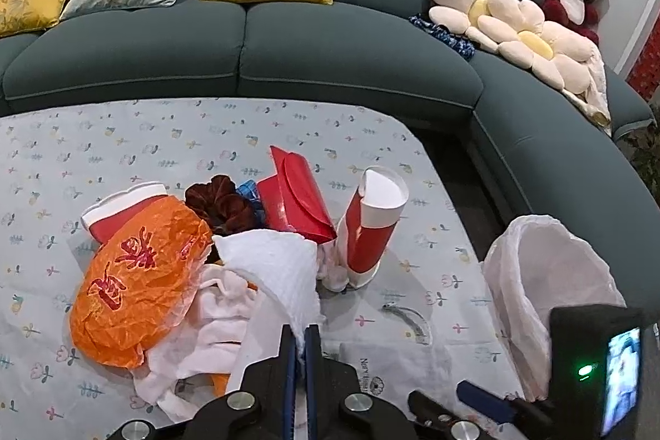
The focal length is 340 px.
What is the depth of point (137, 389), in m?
0.209
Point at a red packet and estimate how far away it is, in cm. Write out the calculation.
Pixel: (291, 198)
Edges: (264, 208), (316, 187)
Apparent span = √((316 − 264)² + (208 − 187)²) = 56 px
Physical span ≈ 4.7 cm
Depth = focal length × physical span / apparent span = 340 × 4.7 / 56 = 28.5 cm
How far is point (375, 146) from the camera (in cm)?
42.9
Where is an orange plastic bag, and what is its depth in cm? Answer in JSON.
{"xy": [139, 283], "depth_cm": 21.9}
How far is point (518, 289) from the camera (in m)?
0.283
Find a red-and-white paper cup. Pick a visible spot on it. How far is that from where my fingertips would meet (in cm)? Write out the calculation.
Where the fingertips would meet: at (300, 333), depth ≈ 13.1 cm
Red-and-white paper cup: at (365, 228), depth ≈ 25.8 cm
Forward = object depth − fingertip depth = 25.8 − 13.1 = 12.7 cm
Right of the fingertips ≈ 4.9 cm
Down from the fingertips ≈ -4.7 cm
Total distance = √(forward² + right² + down²) = √(12.7² + 4.9² + (-4.7)²) = 14.4 cm
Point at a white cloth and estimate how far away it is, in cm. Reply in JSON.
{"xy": [204, 344], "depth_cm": 23.0}
